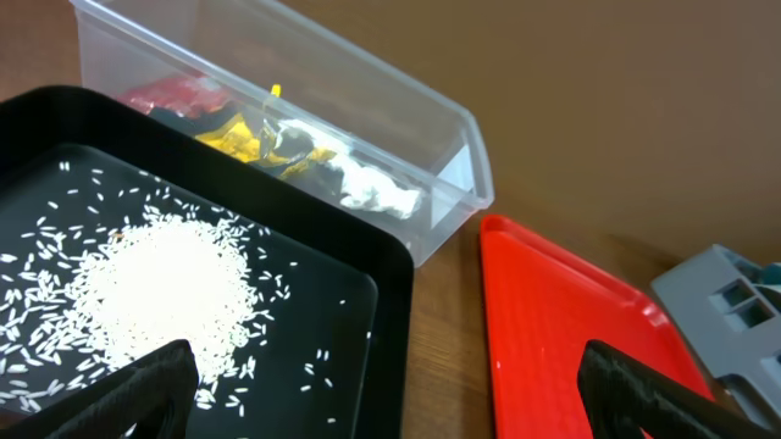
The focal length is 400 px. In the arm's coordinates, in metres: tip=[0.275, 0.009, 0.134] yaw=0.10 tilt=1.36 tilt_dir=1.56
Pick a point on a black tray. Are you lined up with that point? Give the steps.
Black tray: pixel (64, 123)
Going straight down, the gripper lands: below the image
Error right in the image ≈ -0.179 m
Error up in the image ≈ 0.191 m
Image right, in the arm's axes = (cos(yaw), sin(yaw)) = (cos(0.10), sin(0.10)) = (0.995, 0.100)
Image up, in the arm's axes = (-sin(yaw), cos(yaw)) = (-0.100, 0.995)
Move = error right * image right + error up * image up = -0.179 * (0.995, 0.100) + 0.191 * (-0.100, 0.995) = (-0.197, 0.172) m
Goal = tip + move = (0.275, 0.009) + (-0.197, 0.172) = (0.078, 0.181) m
Distance to move = sqrt((-0.197)^2 + 0.172^2) = 0.262 m
Lined up (within 0.02 m)? 0.262 >= 0.02, so no
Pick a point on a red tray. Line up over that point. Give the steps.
Red tray: pixel (559, 304)
Going straight down, the gripper lands: below the image
Error right in the image ≈ 0.289 m
Error up in the image ≈ 0.228 m
Image right, in the arm's axes = (cos(yaw), sin(yaw)) = (cos(0.10), sin(0.10)) = (0.995, 0.100)
Image up, in the arm's axes = (-sin(yaw), cos(yaw)) = (-0.100, 0.995)
Move = error right * image right + error up * image up = 0.289 * (0.995, 0.100) + 0.228 * (-0.100, 0.995) = (0.265, 0.256) m
Goal = tip + move = (0.275, 0.009) + (0.265, 0.256) = (0.540, 0.265) m
Distance to move = sqrt(0.265^2 + 0.256^2) = 0.368 m
Lined up already (within 0.02 m)? 0.368 >= 0.02, so no
